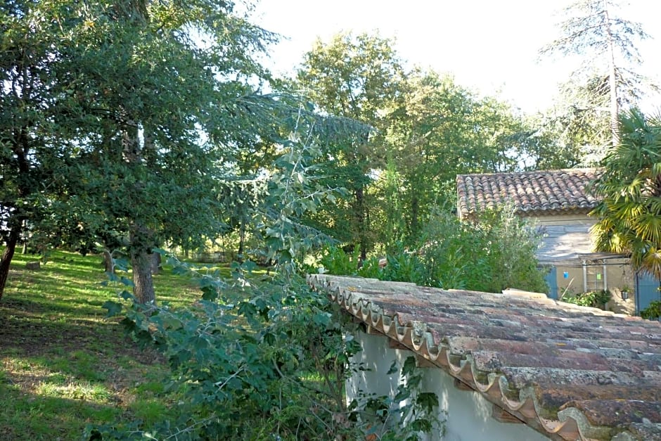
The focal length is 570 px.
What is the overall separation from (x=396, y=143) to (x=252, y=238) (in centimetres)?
1649

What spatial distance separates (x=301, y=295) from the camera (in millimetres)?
3922

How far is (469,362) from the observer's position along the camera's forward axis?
2.21 meters

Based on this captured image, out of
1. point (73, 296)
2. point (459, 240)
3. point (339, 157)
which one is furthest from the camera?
point (339, 157)

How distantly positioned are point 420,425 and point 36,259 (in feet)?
62.5

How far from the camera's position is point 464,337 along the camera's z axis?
2717mm

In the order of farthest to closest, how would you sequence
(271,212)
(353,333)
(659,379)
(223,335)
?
(271,212) > (353,333) > (223,335) > (659,379)

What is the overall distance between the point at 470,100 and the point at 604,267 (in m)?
18.6

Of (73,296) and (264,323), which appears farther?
(73,296)

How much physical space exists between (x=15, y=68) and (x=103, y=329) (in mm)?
5935

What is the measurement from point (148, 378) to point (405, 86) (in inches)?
832

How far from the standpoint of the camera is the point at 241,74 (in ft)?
44.4

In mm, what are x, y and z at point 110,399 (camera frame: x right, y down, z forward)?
(-3094, 2525, 8023)

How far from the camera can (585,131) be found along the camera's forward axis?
20.9m

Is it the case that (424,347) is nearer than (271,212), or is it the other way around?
(424,347)

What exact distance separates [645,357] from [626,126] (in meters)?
11.1

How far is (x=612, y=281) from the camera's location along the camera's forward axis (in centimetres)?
1554

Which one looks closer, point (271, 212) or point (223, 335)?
point (223, 335)

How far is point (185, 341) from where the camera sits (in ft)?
9.76

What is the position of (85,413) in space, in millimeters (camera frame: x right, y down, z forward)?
(-3162, 2495, 7352)

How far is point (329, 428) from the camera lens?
12.8 feet

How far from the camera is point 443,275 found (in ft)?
25.0

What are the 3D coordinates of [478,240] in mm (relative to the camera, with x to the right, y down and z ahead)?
(2234, 308, 8602)
